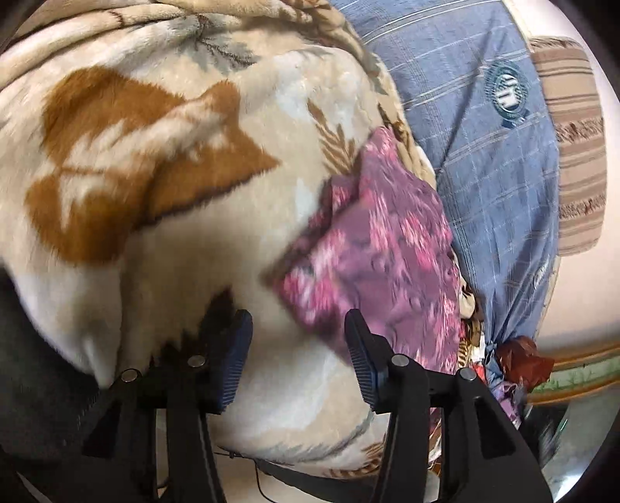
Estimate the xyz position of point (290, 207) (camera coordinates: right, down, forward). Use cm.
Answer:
(-0.6, -2.9, 15.1)

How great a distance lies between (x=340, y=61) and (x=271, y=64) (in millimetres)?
92

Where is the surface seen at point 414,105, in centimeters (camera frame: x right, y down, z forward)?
(22.6, -28.9, 36.4)

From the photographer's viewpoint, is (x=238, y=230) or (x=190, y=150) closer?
(x=190, y=150)

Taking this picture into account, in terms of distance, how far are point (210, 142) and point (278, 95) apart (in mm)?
70

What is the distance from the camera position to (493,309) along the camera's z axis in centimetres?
60.1

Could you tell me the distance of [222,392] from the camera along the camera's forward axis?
0.063 m

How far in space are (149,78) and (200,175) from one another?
0.210 feet

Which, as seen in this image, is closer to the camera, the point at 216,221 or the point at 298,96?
the point at 216,221

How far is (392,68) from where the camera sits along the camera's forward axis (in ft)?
1.071

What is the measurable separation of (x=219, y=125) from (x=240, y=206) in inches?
1.87

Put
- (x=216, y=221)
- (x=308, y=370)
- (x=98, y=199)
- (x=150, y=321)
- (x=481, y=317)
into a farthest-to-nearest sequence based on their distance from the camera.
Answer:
(x=481, y=317) > (x=308, y=370) > (x=216, y=221) > (x=150, y=321) > (x=98, y=199)

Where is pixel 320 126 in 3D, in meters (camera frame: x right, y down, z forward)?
(0.017, -0.105, 0.179)

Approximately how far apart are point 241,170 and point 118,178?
70mm

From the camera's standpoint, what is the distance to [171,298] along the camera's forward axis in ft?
0.332

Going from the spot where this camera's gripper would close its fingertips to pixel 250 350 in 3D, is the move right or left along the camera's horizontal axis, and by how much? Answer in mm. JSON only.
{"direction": "left", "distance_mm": 28}

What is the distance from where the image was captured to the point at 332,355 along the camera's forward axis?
0.170 meters

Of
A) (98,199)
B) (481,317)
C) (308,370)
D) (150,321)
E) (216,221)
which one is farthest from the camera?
(481,317)

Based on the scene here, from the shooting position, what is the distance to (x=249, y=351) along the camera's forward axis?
0.128m

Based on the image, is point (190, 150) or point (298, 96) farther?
point (298, 96)

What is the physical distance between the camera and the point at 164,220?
0.318ft

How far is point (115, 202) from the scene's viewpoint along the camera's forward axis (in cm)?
7.6

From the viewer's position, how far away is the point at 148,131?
0.083 metres

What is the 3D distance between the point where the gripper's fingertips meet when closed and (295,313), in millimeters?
18

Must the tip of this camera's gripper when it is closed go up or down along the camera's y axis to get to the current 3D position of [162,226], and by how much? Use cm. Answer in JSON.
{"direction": "up", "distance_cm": 4.7}

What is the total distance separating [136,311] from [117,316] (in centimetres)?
1.1

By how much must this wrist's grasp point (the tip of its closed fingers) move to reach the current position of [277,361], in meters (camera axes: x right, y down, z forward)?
(-0.014, 0.034, 0.008)
